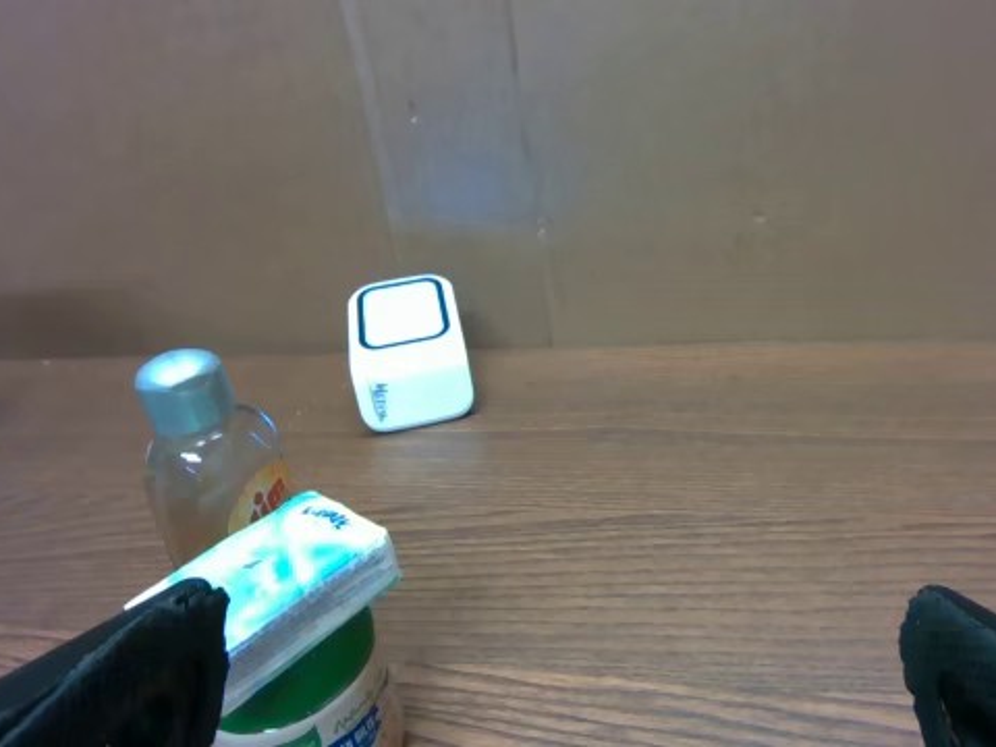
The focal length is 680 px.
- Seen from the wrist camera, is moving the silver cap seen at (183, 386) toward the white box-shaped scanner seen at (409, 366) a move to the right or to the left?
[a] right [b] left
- a
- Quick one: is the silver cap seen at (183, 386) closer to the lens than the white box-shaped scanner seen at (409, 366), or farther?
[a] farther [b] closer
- b
